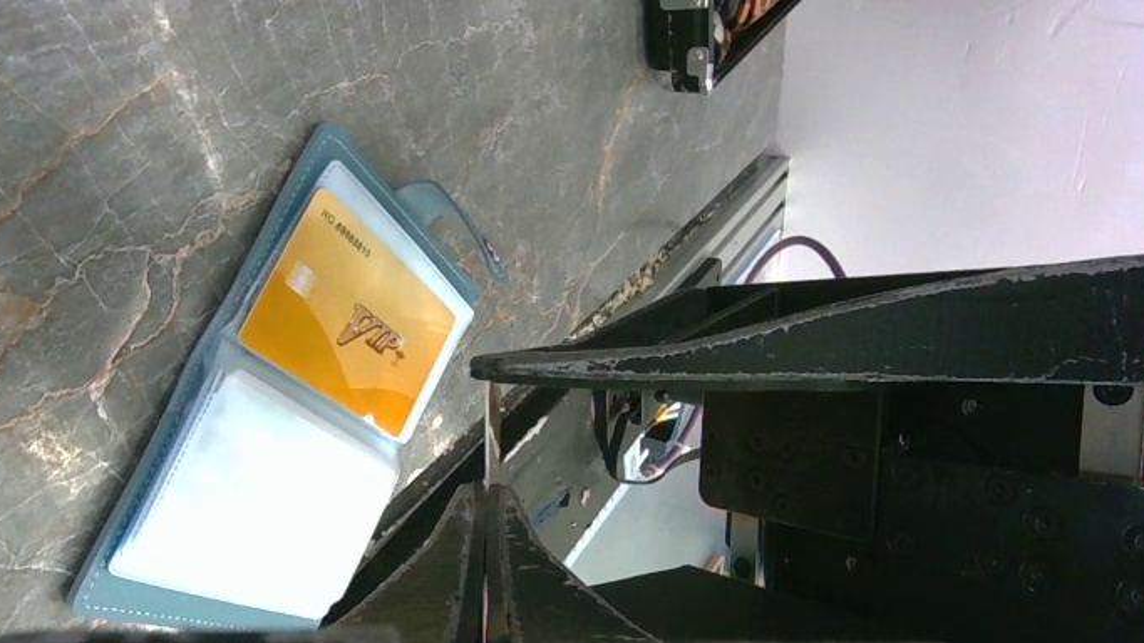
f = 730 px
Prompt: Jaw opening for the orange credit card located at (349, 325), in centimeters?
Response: About 5.4 cm.

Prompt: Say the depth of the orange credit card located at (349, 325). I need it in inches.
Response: I'd say 9.5 in.

